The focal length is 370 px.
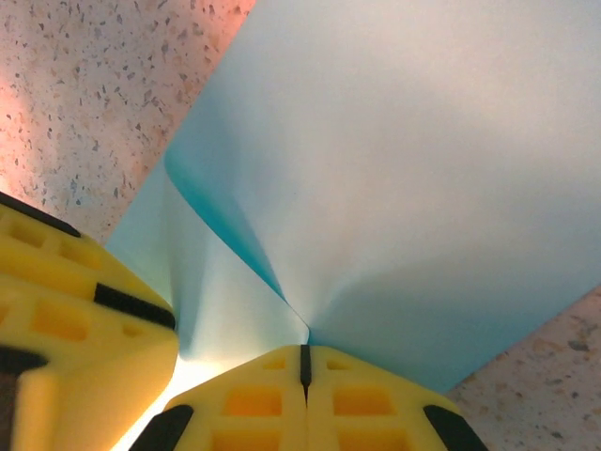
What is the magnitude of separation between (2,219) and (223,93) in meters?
0.06

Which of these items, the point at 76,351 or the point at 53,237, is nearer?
the point at 76,351

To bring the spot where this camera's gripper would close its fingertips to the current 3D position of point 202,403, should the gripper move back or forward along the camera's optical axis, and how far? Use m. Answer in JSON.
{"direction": "back", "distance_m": 0.030}

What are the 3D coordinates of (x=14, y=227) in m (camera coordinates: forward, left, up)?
(0.085, 0.067, 0.000)

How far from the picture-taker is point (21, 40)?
13.0cm

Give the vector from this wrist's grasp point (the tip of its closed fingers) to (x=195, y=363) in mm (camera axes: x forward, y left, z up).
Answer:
(19, 34, -6)

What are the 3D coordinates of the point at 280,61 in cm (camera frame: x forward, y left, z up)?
(9.0, 0.5, 4.1)

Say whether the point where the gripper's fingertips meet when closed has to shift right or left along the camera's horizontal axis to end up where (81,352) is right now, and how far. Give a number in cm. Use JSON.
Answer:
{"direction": "left", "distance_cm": 3.9}

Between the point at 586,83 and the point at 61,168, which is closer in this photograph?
the point at 586,83

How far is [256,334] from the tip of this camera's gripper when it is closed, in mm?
17

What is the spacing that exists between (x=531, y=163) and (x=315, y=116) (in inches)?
1.85

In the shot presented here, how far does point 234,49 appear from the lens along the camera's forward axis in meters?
0.10

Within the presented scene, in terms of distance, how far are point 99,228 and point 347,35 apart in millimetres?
99

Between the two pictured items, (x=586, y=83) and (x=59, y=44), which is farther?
(x=59, y=44)

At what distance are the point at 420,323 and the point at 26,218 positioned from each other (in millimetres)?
99

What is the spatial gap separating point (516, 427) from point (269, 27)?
0.11 m

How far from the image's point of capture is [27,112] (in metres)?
0.13

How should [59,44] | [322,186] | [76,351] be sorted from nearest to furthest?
[76,351], [322,186], [59,44]

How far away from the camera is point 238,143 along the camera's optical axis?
0.10 metres

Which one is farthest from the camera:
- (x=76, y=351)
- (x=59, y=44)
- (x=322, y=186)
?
(x=59, y=44)

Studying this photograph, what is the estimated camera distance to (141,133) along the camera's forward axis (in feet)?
0.36

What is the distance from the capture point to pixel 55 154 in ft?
0.42

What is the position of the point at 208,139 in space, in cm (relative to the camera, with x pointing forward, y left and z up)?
(10.1, 2.6, 2.5)

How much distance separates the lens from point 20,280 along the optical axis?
0.07 meters

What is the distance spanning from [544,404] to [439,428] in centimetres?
3.5

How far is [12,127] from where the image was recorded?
0.450 ft

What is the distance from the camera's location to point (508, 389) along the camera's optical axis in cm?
7.7
